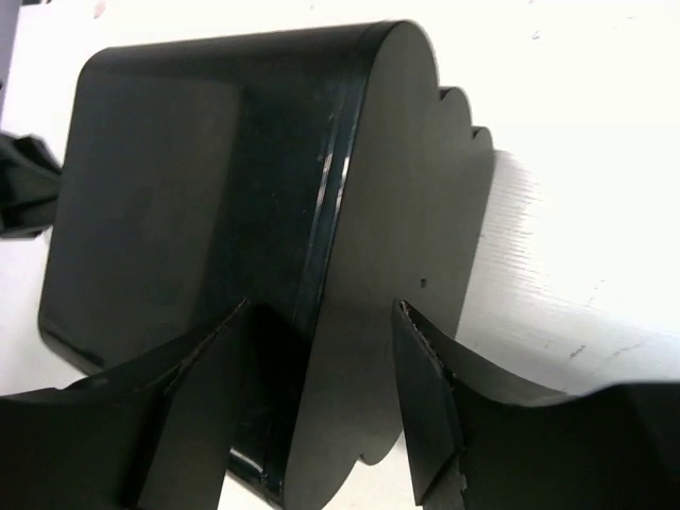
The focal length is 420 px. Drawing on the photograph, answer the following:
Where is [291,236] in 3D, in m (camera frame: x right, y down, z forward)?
(-0.017, -0.009, 0.143)

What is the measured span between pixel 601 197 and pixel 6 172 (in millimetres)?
457

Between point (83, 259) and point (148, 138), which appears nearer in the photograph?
point (148, 138)

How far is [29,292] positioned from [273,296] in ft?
2.21

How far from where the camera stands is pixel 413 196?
0.18 meters

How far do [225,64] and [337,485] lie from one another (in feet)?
0.60

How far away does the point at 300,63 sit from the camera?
0.483 feet

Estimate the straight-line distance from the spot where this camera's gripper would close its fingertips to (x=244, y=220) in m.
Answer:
0.04

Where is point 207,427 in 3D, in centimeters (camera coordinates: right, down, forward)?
(-3.0, 3.8, 9.5)

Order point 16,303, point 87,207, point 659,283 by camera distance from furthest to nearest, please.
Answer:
point 16,303 → point 659,283 → point 87,207

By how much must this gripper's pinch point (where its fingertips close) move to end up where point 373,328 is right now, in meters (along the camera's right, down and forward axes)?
(0.020, 0.011, 0.024)

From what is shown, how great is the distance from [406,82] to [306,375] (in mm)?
112

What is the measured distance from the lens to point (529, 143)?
27.5cm

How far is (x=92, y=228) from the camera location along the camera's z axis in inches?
8.32

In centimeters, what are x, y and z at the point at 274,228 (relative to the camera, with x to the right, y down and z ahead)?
(-2.3, -1.1, 14.8)

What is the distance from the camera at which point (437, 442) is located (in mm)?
81

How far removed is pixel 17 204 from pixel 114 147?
222mm

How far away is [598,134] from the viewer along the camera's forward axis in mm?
254

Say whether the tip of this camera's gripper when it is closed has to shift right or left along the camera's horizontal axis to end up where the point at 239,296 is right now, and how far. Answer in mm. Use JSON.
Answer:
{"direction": "left", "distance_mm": 31}

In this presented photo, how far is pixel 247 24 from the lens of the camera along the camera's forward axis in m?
0.42

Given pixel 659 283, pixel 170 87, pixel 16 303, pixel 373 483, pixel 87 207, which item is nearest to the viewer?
pixel 170 87

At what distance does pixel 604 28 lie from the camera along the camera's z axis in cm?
25.5

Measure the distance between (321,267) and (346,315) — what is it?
0.081ft

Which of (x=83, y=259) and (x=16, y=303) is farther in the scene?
(x=16, y=303)

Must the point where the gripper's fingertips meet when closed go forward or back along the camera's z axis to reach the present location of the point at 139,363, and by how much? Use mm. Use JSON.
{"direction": "back", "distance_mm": 64}

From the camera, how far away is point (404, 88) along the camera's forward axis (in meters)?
0.15

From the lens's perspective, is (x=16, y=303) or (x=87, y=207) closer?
(x=87, y=207)
